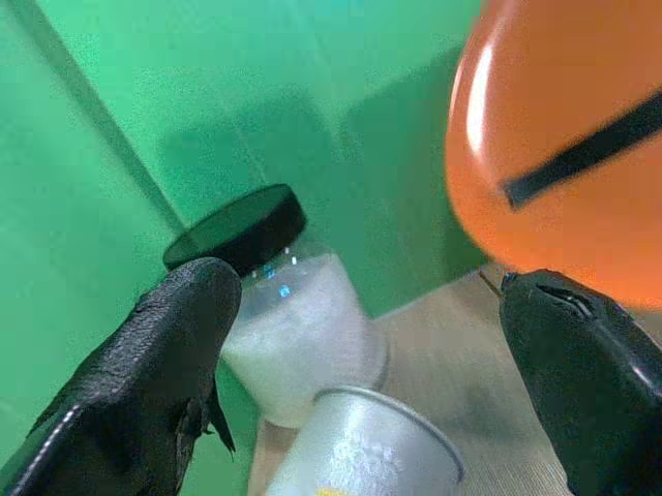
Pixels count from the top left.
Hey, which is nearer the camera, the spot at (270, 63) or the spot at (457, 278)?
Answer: The spot at (270, 63).
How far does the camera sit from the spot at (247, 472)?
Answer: 308 millimetres.
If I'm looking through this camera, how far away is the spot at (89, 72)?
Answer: 304 millimetres.
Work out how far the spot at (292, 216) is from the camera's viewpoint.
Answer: 265 millimetres.
